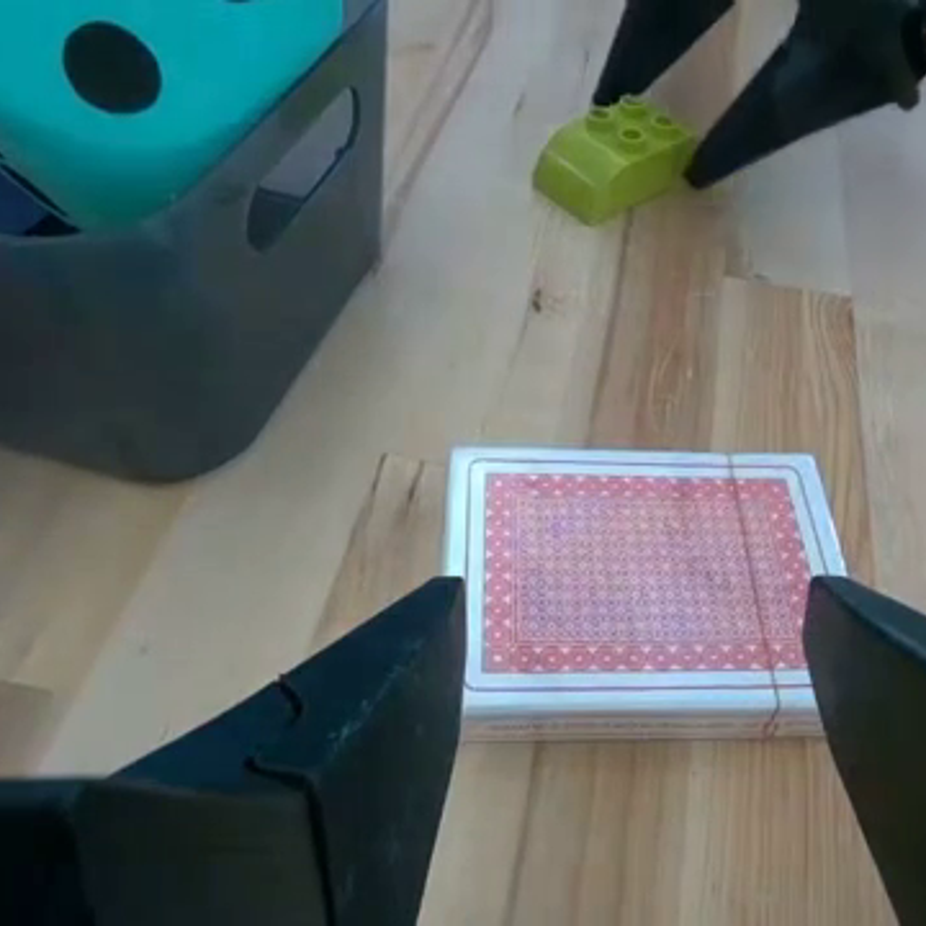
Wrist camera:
the yellow-green brick est. width = 3.6 cm
the yellow-green brick tip-to-tip length = 5.4 cm
depth of the yellow-green brick = 28.6 cm
